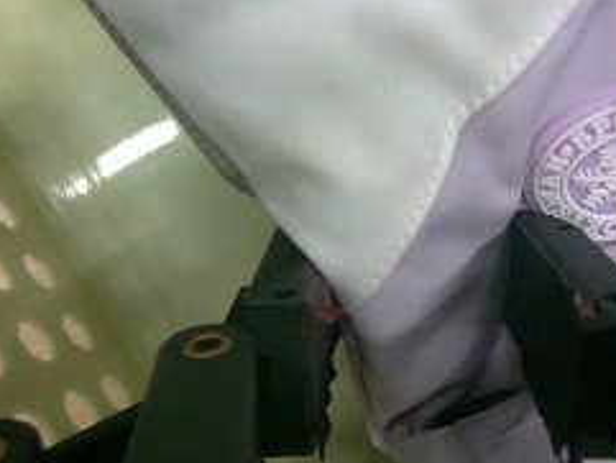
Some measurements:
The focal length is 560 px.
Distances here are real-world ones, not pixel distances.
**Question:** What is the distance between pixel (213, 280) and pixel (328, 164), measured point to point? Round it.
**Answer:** about 8 centimetres

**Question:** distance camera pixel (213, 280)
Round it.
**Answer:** about 14 centimetres

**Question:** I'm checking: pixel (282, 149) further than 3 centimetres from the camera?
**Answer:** yes

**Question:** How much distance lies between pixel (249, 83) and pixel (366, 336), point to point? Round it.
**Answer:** about 4 centimetres

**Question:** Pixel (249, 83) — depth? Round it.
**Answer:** about 8 centimetres

